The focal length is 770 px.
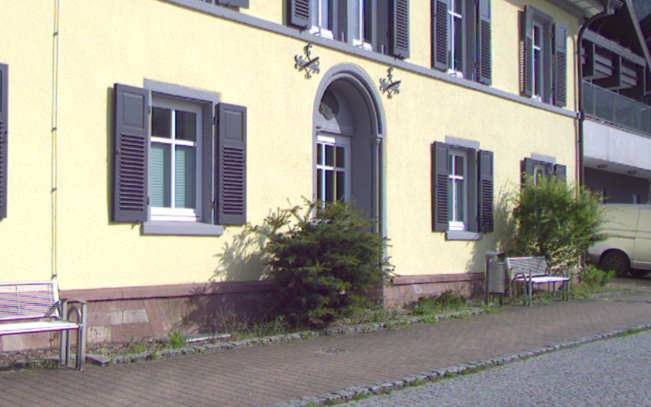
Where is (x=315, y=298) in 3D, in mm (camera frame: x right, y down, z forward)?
(-158, 1184, 10179)

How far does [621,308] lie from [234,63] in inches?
307

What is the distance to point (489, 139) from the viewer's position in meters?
16.3

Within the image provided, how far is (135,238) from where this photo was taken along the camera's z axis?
29.4ft

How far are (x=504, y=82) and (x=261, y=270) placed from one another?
8331mm

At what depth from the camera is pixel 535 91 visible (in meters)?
18.1

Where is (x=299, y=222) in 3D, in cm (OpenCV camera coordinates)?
(-37, 24, 1059)

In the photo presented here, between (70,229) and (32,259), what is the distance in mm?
573

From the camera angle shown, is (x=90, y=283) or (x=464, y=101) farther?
(x=464, y=101)

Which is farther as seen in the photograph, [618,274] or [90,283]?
[618,274]

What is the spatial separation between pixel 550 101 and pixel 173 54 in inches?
449

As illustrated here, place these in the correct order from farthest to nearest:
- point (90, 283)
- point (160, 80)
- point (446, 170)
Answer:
point (446, 170) > point (160, 80) > point (90, 283)

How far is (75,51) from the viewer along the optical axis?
27.3 feet

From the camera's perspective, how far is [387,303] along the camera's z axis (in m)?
11.5

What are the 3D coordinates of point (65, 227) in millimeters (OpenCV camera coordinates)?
(-2844, 249, 8137)

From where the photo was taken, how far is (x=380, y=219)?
435 inches

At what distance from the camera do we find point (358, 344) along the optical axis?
9128 millimetres

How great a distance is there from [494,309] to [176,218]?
18.9 ft

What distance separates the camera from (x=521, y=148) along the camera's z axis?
1754cm

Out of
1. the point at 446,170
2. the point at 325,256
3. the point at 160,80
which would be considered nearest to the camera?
the point at 160,80

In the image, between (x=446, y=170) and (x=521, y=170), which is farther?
(x=521, y=170)

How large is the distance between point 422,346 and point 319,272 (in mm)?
1650

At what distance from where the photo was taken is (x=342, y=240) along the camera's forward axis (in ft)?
33.9
